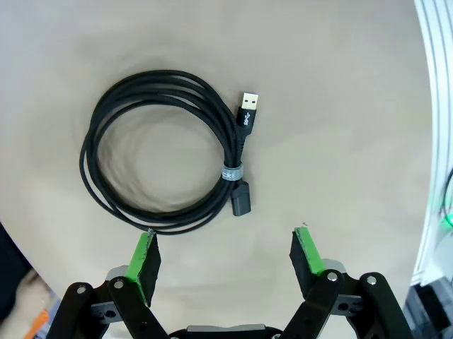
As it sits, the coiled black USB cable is 20 mm tall.
